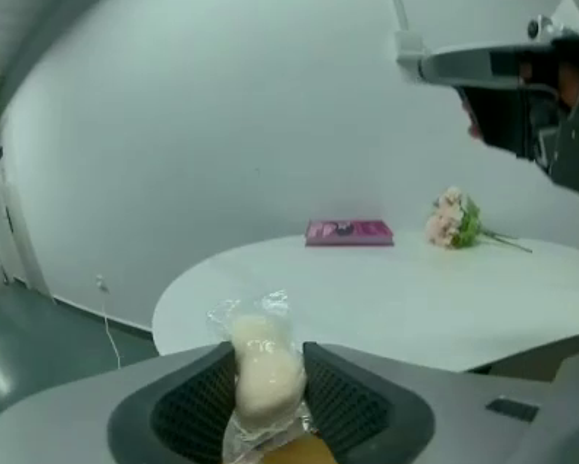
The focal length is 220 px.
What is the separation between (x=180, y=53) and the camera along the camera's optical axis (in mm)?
654

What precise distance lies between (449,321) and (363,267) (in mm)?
211

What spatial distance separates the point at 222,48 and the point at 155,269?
1.016m

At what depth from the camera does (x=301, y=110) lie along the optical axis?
653 millimetres

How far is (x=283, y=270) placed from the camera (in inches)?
18.94

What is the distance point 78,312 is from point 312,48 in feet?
7.991

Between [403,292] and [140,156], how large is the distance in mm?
1054

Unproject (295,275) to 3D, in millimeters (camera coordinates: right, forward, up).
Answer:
(13, 458, -91)

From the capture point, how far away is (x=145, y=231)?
91.7cm

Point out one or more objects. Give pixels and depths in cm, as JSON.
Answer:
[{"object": "makeup", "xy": [267, 371], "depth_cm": 9.1}]

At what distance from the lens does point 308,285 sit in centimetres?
41.2

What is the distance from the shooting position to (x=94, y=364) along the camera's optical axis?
928 millimetres

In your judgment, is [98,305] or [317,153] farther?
[98,305]

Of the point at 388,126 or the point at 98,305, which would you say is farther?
the point at 98,305

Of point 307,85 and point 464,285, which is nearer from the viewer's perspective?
point 464,285

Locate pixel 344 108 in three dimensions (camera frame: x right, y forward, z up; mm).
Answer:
(176, 628, 378)

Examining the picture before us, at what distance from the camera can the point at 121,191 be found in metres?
0.886

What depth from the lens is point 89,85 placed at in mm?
756
